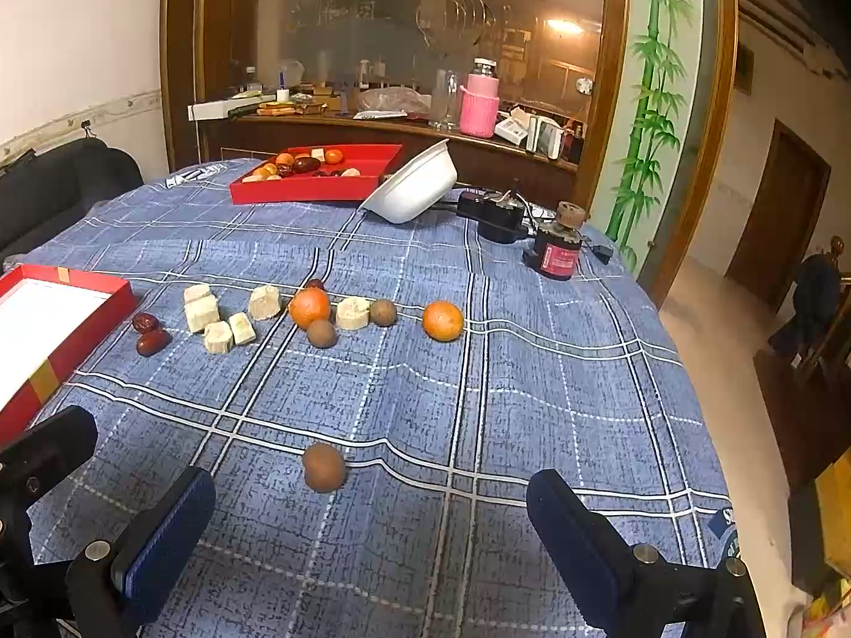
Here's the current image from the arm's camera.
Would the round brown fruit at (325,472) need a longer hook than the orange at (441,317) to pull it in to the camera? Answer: no
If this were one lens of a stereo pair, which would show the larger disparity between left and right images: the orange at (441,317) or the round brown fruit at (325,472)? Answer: the round brown fruit
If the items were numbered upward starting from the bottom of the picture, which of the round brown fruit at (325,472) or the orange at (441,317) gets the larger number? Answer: the orange
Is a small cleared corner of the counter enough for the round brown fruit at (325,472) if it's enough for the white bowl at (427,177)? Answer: yes
